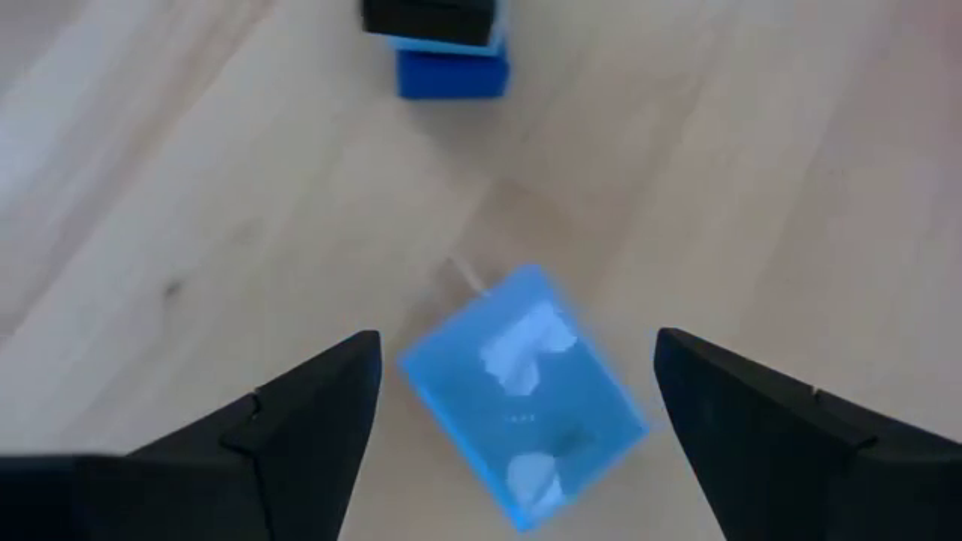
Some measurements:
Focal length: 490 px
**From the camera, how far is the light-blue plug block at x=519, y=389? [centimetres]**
12.4

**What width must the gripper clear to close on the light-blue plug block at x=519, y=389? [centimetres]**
4.3

